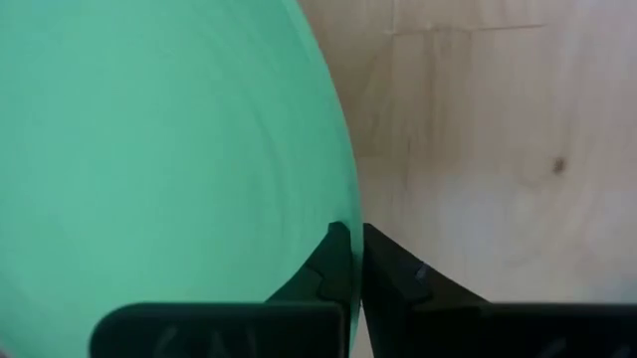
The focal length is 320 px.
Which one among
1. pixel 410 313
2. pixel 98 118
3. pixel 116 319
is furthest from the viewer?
pixel 98 118

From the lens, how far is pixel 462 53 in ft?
0.360

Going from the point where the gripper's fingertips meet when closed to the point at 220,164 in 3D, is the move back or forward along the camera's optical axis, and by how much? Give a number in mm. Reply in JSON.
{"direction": "forward", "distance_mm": 27}

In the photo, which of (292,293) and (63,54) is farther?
(63,54)

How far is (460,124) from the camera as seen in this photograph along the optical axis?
0.392ft

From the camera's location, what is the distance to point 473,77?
0.112 meters

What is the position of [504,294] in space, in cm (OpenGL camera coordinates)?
(8.3, -5.1, -14.4)

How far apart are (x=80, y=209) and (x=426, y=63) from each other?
172 millimetres

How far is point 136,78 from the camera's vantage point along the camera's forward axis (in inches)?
5.24

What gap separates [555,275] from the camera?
13.6 centimetres

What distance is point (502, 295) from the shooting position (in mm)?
145

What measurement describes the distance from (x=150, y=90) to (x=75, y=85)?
38mm

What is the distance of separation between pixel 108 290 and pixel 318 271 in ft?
0.498

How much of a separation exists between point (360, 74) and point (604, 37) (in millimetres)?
77

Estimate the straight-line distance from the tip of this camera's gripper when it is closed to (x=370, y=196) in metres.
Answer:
0.034

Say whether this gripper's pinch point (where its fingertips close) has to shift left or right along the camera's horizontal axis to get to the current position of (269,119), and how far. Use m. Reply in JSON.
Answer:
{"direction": "left", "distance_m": 0.030}

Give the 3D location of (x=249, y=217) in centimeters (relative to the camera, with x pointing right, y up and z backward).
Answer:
(-3.1, -1.6, -14.0)

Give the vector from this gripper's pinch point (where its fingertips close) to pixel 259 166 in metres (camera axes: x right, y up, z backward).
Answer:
(-0.036, 0.025, -0.023)

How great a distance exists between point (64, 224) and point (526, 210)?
0.216 meters

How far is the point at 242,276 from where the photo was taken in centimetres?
14.7

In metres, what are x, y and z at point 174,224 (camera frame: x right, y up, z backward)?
(-0.068, -0.020, -0.149)

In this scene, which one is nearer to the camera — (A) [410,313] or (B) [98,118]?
(A) [410,313]

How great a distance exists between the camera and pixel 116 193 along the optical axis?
0.152m

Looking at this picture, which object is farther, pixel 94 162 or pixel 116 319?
pixel 94 162

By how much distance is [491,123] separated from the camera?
0.117 meters

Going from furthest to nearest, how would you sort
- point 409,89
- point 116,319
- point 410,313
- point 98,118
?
point 98,118
point 409,89
point 410,313
point 116,319

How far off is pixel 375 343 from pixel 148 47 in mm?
135
